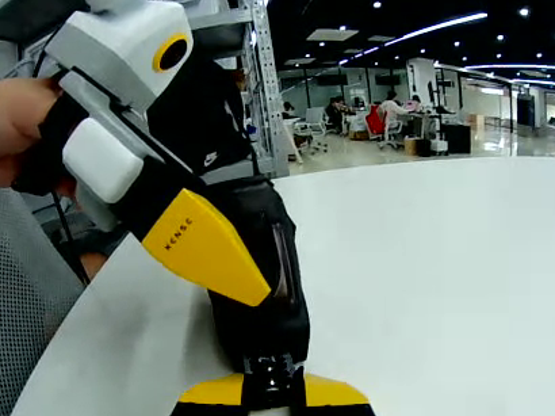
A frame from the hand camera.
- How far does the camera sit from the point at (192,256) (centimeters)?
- about 9.7 centimeters
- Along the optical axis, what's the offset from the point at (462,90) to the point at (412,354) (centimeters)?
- about -476.1 centimeters
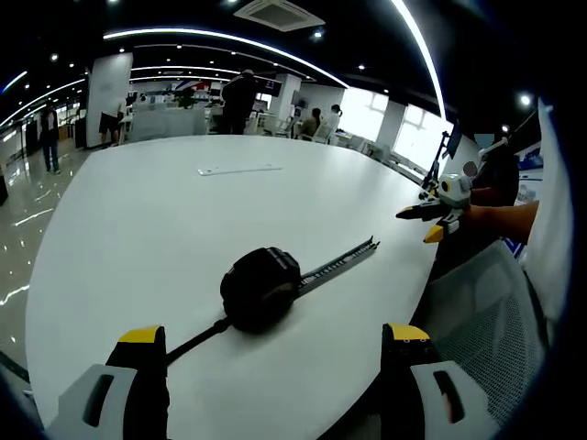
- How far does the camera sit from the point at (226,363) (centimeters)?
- about 16.2 centimeters
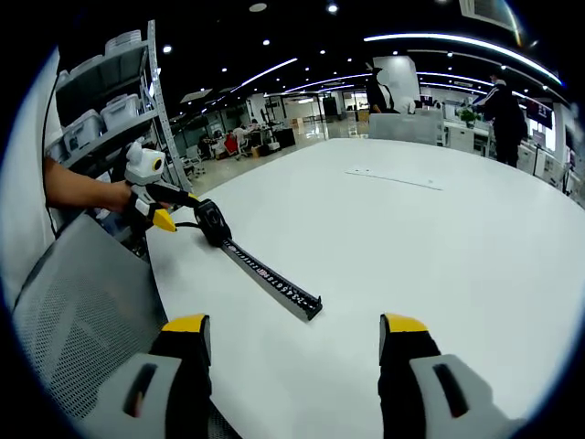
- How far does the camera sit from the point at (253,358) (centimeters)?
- about 17.1 centimeters
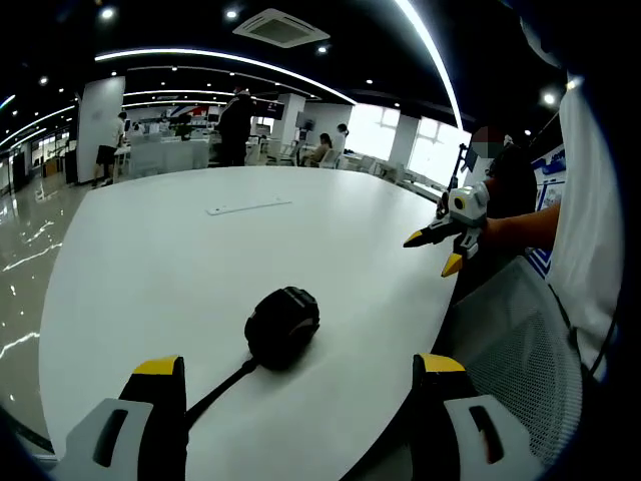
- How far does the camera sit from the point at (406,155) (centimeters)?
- about 491.2 centimeters
